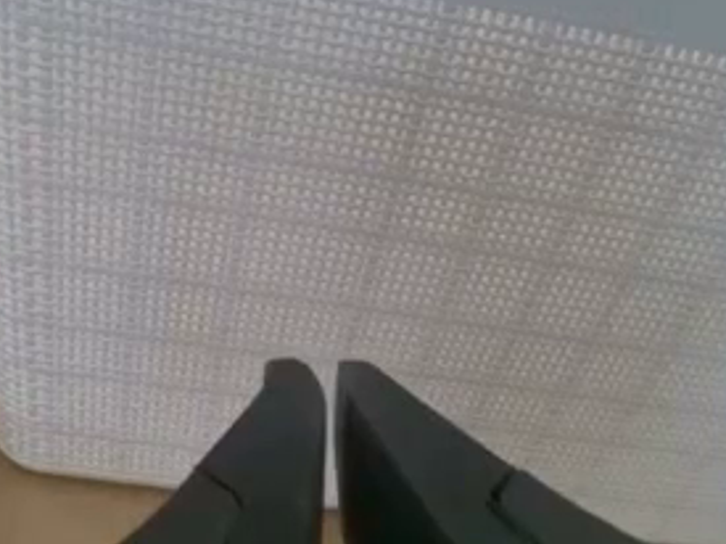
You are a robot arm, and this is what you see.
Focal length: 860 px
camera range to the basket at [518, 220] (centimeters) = 23.9
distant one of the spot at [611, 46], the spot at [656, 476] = spot at [656, 476]
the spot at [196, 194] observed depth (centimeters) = 21.6
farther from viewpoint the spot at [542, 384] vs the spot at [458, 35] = spot at [542, 384]
